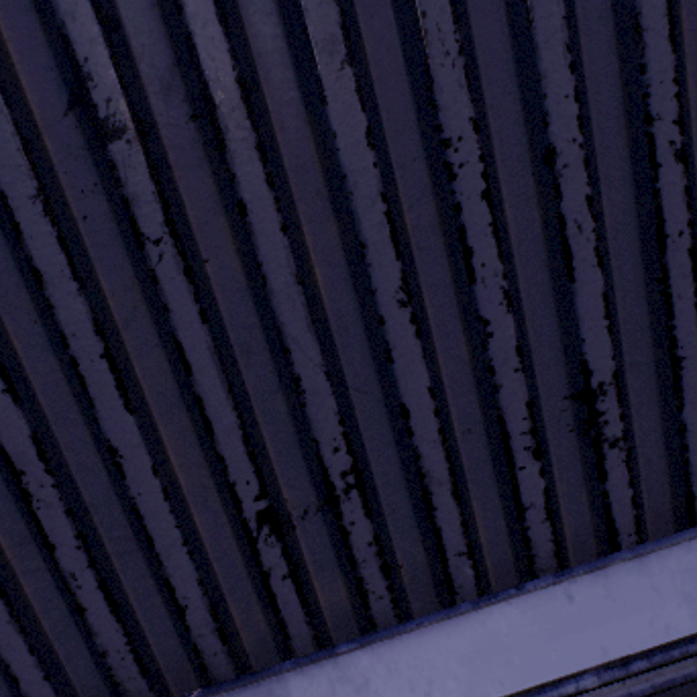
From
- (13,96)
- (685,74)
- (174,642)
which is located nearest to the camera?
(13,96)

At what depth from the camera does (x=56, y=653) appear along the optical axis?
6.47 feet

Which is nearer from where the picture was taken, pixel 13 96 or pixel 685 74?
pixel 13 96

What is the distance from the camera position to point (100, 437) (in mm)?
1800

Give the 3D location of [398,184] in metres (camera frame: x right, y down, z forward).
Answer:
(0.13, -0.44, 1.80)

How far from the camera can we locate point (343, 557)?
205 cm

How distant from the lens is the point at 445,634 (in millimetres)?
2102

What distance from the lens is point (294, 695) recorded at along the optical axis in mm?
2039

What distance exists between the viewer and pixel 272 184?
1705mm

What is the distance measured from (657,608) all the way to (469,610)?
0.59 metres

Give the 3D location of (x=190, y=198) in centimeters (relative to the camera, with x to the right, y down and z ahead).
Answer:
(-42, -39, 171)

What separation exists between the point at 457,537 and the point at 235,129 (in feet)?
4.55

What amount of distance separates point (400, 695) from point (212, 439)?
40.3 inches

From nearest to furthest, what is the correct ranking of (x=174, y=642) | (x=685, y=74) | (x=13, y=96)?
(x=13, y=96), (x=685, y=74), (x=174, y=642)

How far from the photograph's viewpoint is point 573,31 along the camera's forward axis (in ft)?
5.81

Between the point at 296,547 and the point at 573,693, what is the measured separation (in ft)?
3.21

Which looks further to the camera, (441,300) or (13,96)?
(441,300)

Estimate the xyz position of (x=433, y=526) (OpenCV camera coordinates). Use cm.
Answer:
(26, 57, 207)

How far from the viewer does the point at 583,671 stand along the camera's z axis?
208 cm

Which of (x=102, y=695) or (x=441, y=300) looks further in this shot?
(x=102, y=695)

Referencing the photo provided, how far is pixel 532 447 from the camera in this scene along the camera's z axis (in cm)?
205

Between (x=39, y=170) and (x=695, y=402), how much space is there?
2022 mm

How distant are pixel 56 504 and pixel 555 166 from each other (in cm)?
169
